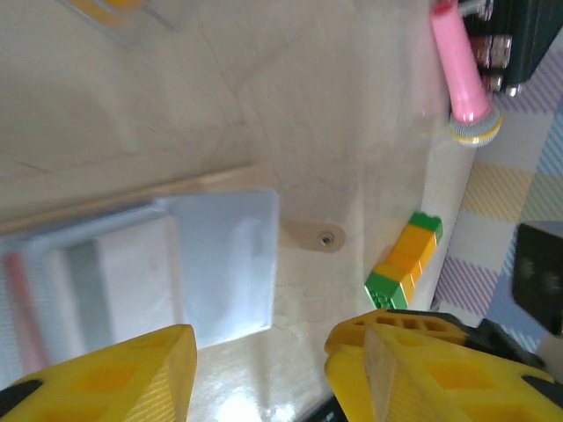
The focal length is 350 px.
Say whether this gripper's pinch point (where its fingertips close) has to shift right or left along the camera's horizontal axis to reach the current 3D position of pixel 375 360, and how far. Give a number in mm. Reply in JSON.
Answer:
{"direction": "right", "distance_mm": 24}

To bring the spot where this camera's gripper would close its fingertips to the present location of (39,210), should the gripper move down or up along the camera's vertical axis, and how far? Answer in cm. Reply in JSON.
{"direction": "up", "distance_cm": 3.6}

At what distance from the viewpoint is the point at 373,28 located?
246 millimetres

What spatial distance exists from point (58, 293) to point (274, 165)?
5.15 inches

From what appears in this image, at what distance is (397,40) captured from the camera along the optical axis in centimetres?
27.3

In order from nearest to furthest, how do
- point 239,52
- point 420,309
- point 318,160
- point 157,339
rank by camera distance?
point 157,339 → point 239,52 → point 318,160 → point 420,309

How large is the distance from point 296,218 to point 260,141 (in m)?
0.07

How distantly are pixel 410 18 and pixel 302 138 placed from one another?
154mm

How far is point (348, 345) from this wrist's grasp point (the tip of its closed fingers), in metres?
0.08

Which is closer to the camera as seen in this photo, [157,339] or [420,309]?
[157,339]

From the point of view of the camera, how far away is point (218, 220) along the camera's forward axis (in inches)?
7.28

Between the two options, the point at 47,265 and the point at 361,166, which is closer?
the point at 47,265

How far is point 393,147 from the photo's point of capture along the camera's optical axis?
32.3 cm

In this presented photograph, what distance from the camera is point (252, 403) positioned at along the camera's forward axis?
0.28 metres

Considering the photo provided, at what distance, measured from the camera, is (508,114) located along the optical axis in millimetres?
552

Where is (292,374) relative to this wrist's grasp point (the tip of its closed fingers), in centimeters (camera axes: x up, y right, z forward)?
(-11.1, 1.4, 21.6)

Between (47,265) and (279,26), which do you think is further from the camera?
(279,26)

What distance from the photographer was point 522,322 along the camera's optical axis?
1.886ft

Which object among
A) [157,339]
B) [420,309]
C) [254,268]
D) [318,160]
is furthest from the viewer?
[420,309]

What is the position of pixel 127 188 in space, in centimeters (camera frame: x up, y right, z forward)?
(1.0, -6.5, 15.0)

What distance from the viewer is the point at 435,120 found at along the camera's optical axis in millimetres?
378

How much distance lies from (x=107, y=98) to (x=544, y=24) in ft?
1.35

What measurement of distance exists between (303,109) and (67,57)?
0.13 m

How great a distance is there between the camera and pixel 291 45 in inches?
7.65

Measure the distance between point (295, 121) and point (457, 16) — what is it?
0.20 m

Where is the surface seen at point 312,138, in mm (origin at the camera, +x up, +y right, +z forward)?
(49, 24, 232)

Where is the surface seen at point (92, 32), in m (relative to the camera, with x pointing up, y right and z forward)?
(0.065, -0.066, 0.124)
